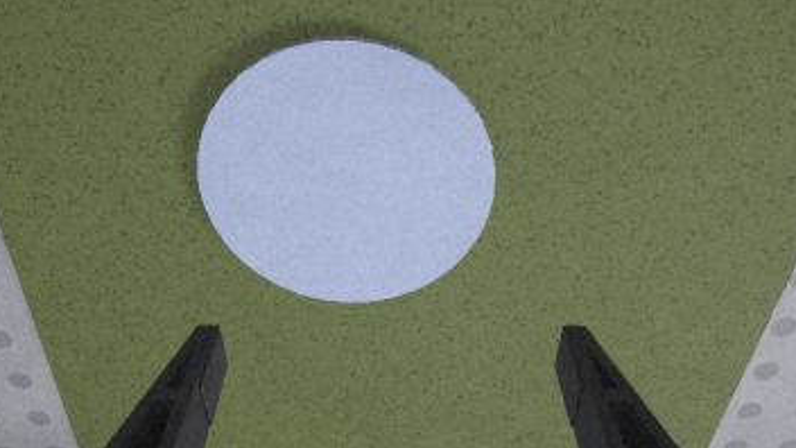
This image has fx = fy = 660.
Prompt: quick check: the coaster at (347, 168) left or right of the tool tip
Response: Left

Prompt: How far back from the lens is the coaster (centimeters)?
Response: About 22 cm

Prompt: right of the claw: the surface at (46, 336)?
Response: No

